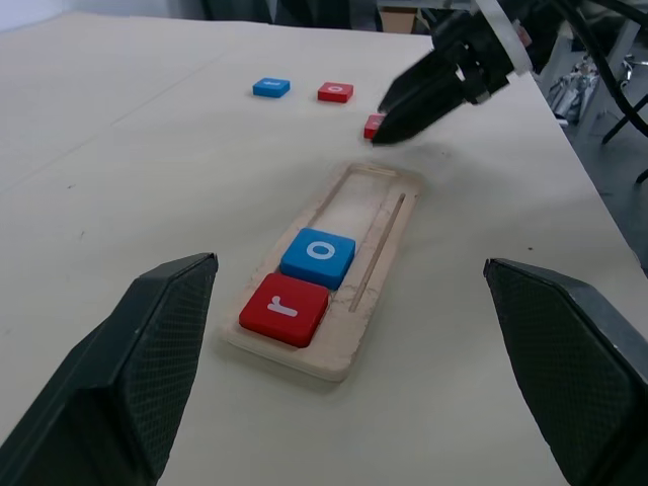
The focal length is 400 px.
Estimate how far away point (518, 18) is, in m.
0.241
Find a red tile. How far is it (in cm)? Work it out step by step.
Position in the image: (285, 311)
Edge pixels: (252, 296), (319, 320)
Size in the image = sqrt((319 - 252)**2 + (320 - 296)**2) = 71 px
Actual size ~ 3.4 cm
Distance from the camera = focal length * actual size / size in the image = 400 * 3.4 / 71 = 19.2 cm
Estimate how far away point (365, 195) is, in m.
0.284
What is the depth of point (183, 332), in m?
0.080
